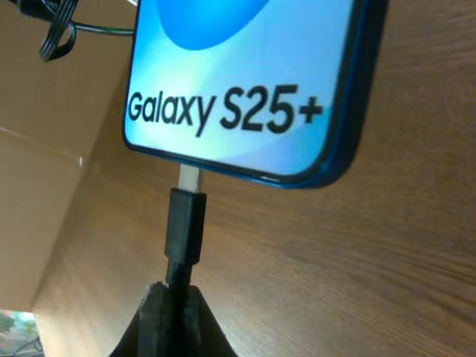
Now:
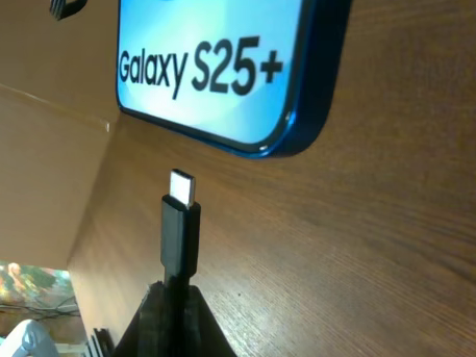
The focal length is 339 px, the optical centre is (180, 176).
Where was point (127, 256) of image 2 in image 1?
[100, 296]
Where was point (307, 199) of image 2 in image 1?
[292, 235]
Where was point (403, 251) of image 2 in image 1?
[391, 287]
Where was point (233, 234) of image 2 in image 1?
[217, 272]
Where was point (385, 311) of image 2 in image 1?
[378, 350]
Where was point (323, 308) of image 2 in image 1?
[314, 348]
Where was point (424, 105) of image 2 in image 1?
[399, 147]
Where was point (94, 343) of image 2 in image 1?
out of view
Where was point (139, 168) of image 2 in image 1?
[114, 203]
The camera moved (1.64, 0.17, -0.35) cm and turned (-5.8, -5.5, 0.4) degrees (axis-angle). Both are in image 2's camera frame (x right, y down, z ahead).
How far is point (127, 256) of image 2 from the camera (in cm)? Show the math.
Match in image 1: (100, 296)
Lens distortion: small
With the camera's turn undone = (100, 296) rotated by (5.8, 5.5, -0.4) degrees = (136, 257)
Shift in x = 136 - 127 = 9 px, too small to triangulate
Estimated depth ≈ 58.4 cm
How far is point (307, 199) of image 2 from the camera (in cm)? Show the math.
Match in image 1: (292, 235)
Lens distortion: small
With the camera's turn undone = (292, 235) rotated by (5.8, 5.5, -0.4) degrees = (328, 201)
Shift in x = 328 - 307 = 21 px
Pixels from centre = 328 - 180 = 148 px
Depth = (focal length × move right - pixels from centre × move ahead) / shift = (339 × 1.64 - 148 × (-0.35)) / 21 = (555.96 - (-51.8)) / 21 = 607.76 / 21 = 28.9 cm
